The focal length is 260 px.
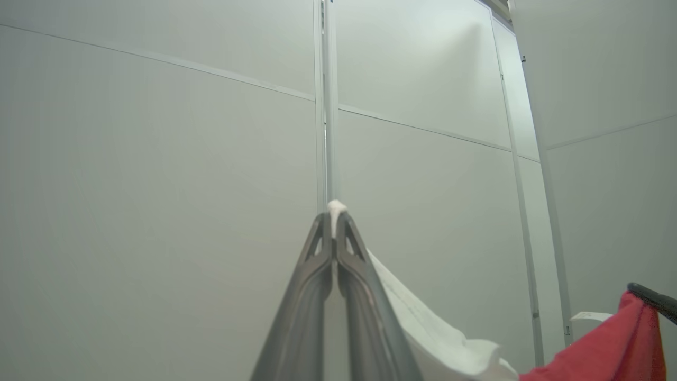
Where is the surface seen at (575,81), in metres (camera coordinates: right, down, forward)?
(0.690, -0.359, 0.717)

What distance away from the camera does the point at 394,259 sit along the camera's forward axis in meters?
0.46

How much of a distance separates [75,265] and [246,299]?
201 mm

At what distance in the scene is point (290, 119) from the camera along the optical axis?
0.41 m

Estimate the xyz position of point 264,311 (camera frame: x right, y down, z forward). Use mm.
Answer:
(-101, 147, 350)

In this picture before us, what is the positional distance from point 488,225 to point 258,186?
21.99 inches

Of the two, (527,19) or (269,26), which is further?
(527,19)

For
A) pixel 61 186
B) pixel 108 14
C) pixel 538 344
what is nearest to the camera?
pixel 61 186

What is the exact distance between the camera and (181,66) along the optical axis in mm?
344

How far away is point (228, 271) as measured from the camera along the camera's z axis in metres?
0.34

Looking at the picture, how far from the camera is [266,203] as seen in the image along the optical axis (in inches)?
14.61

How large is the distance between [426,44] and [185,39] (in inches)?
19.27

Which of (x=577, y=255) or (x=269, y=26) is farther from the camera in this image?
(x=577, y=255)

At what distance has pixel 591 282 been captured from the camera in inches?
26.46

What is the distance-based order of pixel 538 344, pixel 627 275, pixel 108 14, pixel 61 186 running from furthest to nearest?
pixel 538 344, pixel 627 275, pixel 108 14, pixel 61 186

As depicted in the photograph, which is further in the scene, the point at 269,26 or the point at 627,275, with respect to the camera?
the point at 627,275

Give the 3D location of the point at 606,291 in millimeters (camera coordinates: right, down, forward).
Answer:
(701, 228, 641)

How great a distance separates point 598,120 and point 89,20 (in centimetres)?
111.2

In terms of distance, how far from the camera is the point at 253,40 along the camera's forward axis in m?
0.40

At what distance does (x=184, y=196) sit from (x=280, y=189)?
0.12 meters

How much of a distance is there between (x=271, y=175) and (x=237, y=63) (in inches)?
6.93

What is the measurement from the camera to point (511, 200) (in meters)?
0.72

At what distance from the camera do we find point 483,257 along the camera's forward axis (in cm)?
60.5
